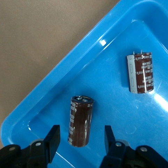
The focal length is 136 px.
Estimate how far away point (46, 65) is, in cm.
18.2
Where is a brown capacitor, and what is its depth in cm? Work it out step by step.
Location: (81, 121)
Opposite edges: (76, 146), (82, 95)
Apparent size = sqrt((82 - 76)**2 + (146 - 95)**2) = 51 px
Real size ~ 6.7 cm
Depth = focal length * real size / apparent size = 136 * 6.7 / 51 = 17.9 cm
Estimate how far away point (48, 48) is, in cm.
17.7
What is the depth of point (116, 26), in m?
0.148
